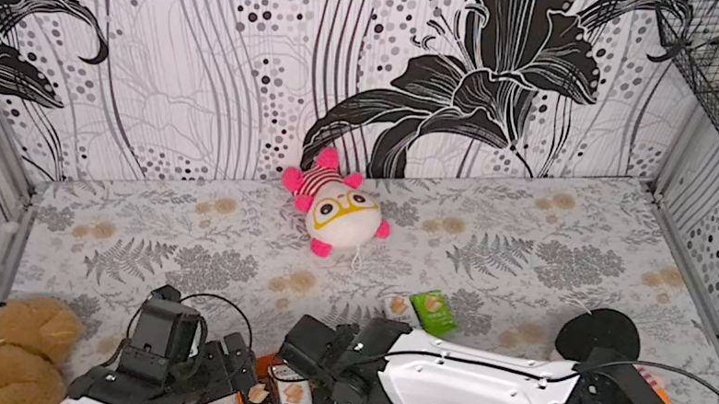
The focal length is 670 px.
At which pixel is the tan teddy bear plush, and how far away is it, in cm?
(28, 337), 93.0 cm
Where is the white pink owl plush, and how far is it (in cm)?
(338, 213), 109.8 cm
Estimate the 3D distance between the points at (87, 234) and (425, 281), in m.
0.585
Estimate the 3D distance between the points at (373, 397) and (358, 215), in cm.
48.6
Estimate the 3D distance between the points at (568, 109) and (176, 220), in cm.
70.7
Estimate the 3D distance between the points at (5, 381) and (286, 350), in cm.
39.7
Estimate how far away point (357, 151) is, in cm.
122.5
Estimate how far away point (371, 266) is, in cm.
111.9
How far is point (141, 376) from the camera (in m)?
0.667
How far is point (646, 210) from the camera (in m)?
1.206
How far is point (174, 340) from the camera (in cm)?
68.2
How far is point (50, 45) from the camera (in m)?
1.048
